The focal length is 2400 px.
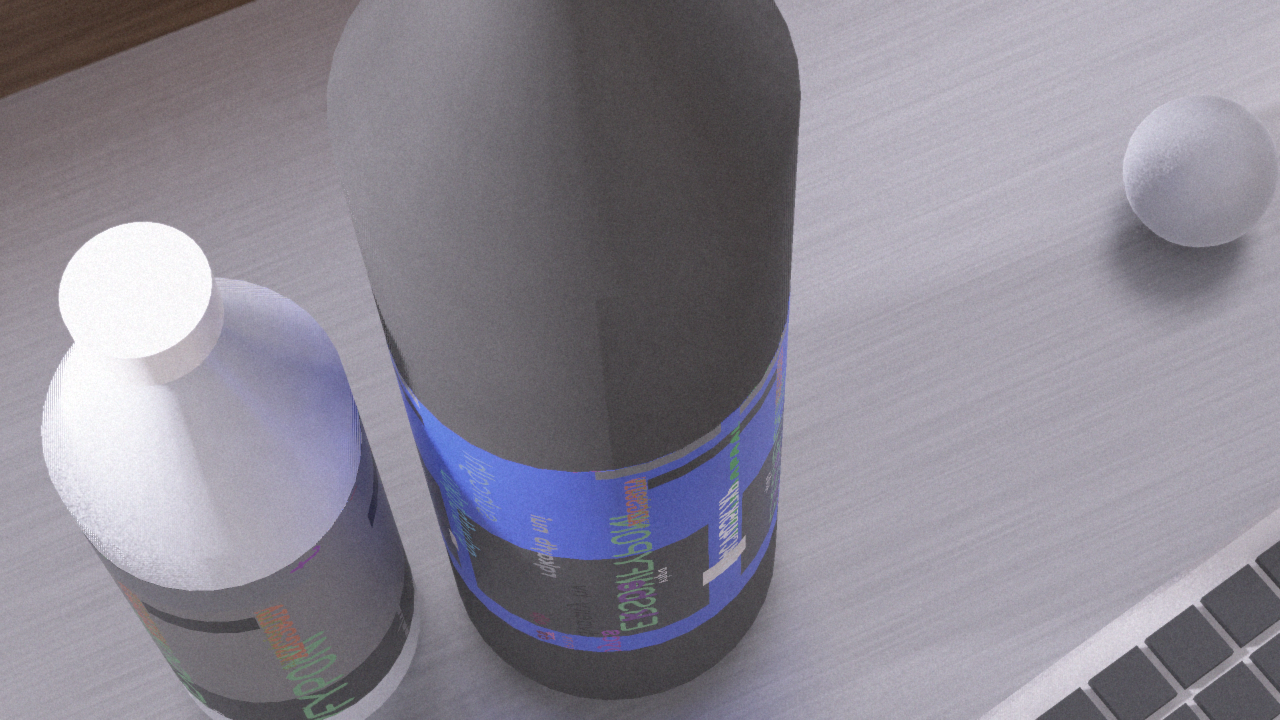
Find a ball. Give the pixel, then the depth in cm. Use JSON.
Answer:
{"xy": [1201, 170], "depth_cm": 65.4}

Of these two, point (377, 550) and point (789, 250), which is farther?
point (377, 550)

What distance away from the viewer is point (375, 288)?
47.3 cm

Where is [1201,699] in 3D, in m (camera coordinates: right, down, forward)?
(0.143, 0.087, 0.613)

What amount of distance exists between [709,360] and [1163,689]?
20.7 cm

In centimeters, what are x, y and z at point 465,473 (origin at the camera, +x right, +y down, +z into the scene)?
(-3.8, 2.5, 52.0)

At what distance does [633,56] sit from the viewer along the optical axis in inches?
15.81

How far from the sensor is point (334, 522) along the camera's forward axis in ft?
1.751

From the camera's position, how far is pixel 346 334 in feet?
2.248

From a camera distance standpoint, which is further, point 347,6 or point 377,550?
point 347,6

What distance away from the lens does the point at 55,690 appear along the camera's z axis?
64.2 cm

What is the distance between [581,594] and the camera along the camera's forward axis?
0.563 meters

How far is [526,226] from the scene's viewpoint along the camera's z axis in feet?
1.369

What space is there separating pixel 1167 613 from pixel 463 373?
24.4 centimetres

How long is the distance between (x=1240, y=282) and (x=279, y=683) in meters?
0.294

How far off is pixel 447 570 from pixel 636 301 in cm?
23.8

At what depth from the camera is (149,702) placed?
0.640m

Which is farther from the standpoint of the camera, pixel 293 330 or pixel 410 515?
pixel 410 515
